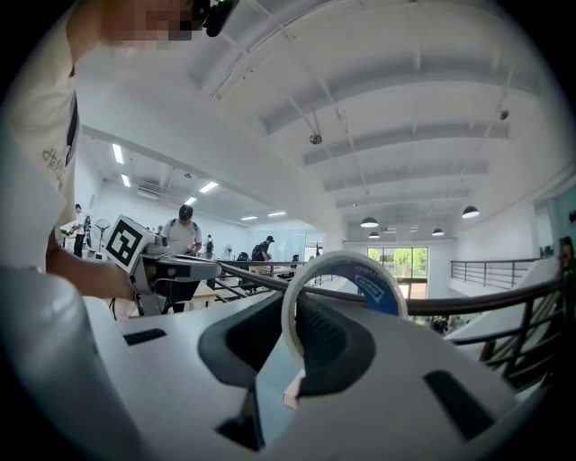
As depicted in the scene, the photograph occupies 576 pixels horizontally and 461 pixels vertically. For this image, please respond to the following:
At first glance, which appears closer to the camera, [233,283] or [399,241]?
[233,283]

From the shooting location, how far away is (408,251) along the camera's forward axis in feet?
14.572

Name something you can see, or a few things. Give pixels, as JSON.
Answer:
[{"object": "tape roll", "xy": [378, 286]}]

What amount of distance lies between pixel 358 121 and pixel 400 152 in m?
1.433

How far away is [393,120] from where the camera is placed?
5.960 ft

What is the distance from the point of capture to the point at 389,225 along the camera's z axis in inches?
195.05

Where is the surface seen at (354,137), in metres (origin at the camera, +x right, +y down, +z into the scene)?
(1.416, -2.009, 2.518)

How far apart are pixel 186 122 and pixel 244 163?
108.8 cm

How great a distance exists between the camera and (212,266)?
0.690ft

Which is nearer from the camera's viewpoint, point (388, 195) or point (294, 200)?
point (294, 200)

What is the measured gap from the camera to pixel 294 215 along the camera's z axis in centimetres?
331.9

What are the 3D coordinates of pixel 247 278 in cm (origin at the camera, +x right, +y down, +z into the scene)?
(-37.8, 44.5, 112.5)

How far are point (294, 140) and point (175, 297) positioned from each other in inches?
133.90

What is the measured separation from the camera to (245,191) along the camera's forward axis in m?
2.152

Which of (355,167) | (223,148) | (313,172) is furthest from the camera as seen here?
(313,172)

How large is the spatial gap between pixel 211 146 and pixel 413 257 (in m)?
6.999

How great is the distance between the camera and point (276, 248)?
5.442m

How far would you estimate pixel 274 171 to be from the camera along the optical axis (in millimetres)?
2723
